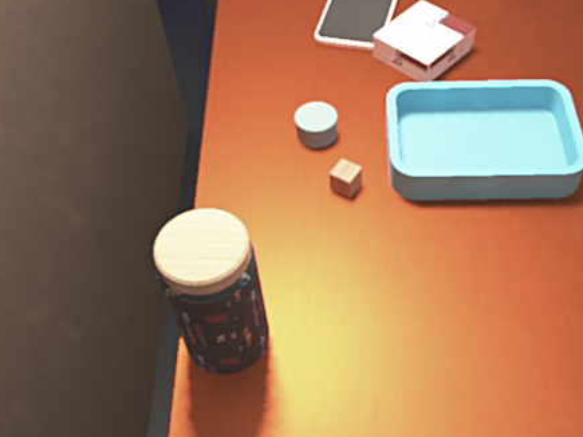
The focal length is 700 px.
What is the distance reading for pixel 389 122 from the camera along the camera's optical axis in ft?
2.121

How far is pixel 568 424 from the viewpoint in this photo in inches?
19.24

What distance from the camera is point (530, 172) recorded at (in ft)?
1.958

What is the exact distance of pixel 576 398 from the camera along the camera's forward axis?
0.500m

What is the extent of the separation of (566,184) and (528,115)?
0.339ft

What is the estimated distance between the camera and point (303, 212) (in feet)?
2.061

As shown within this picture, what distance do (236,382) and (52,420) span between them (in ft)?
1.821

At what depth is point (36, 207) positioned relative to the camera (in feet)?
3.153

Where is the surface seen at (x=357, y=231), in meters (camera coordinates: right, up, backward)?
(0.058, -0.011, -0.611)

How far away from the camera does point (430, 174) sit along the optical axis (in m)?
0.603

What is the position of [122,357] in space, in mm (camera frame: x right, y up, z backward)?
(-311, -257, -1303)

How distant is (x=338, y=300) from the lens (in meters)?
0.567

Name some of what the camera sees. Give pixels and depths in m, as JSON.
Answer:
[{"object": "cylinder", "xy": [316, 125], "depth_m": 0.664}, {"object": "phone", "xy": [359, 4], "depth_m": 0.803}, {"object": "jar", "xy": [213, 290], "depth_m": 0.443}, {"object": "box", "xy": [424, 42], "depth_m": 0.722}]
